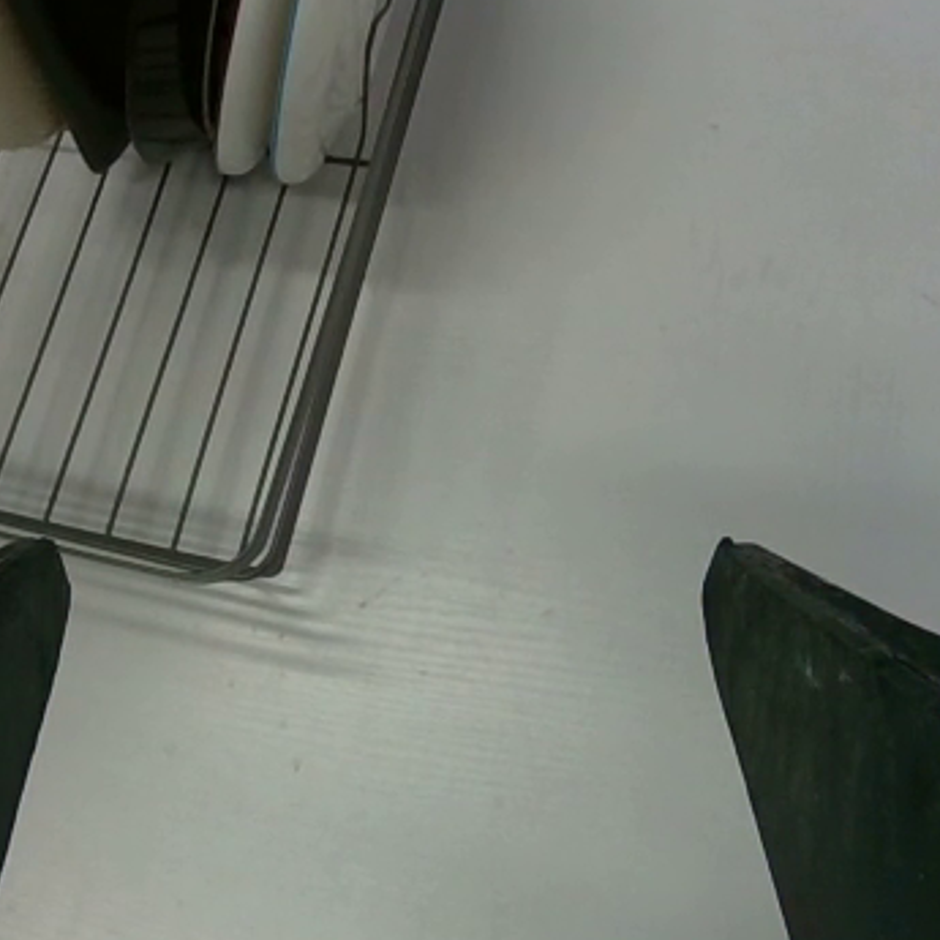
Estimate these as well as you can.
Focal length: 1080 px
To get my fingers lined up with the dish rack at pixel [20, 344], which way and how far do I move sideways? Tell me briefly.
171 millimetres to the left.
